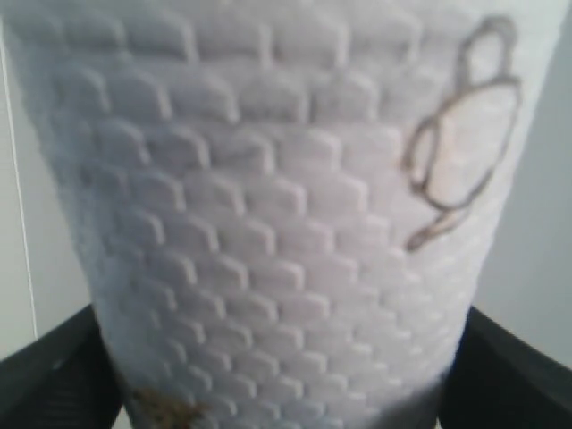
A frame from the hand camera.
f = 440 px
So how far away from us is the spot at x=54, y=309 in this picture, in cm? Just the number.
89.8
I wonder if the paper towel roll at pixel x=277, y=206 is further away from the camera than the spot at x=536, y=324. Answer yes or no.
No.
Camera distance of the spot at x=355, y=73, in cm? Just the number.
4.6
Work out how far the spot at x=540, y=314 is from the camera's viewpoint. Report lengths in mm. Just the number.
433
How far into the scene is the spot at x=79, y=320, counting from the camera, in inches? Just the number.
3.2
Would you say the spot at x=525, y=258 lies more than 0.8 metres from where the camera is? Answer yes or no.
No.
